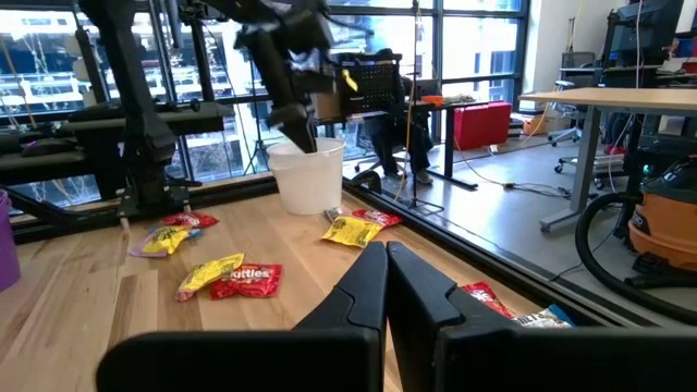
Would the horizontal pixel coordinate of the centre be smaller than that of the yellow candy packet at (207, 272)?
no
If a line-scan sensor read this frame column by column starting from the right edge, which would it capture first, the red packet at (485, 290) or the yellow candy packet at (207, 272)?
the red packet
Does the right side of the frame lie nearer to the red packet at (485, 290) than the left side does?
yes
